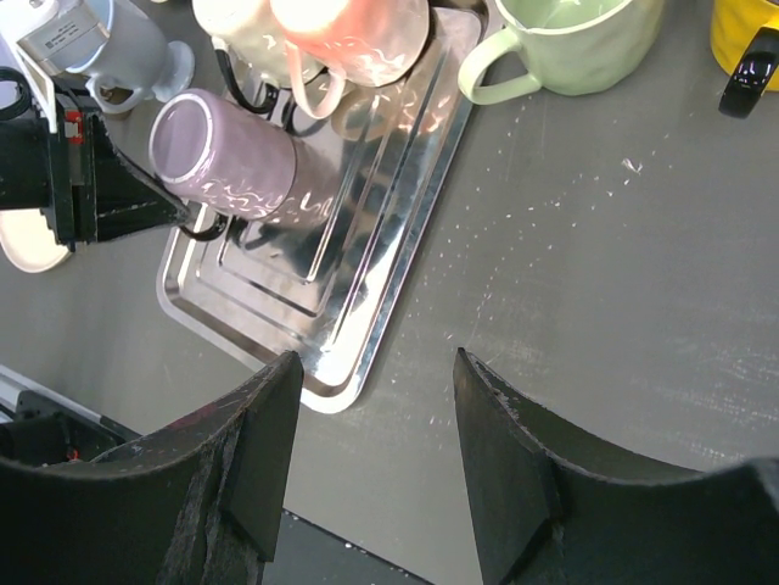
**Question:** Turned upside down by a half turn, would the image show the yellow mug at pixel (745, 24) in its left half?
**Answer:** yes

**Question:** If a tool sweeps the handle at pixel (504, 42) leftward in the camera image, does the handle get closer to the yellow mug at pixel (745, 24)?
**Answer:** no

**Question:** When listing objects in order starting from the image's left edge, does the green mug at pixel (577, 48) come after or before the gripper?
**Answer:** after

